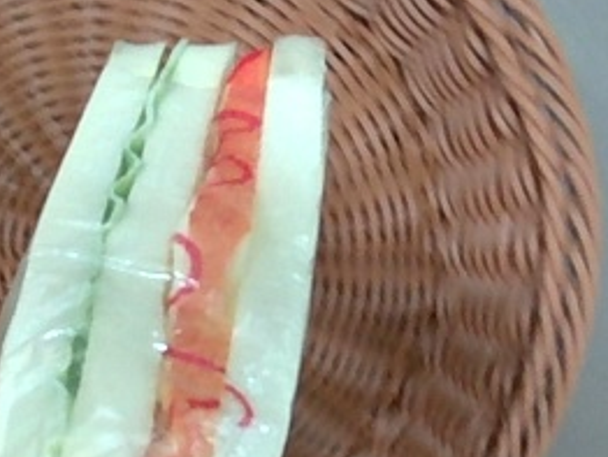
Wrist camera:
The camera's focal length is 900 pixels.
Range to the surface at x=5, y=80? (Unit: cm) 30.0
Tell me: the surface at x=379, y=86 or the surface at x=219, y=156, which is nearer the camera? surface at x=219, y=156
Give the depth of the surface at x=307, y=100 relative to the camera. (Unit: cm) 18.5
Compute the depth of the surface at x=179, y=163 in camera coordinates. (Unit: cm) 17.2
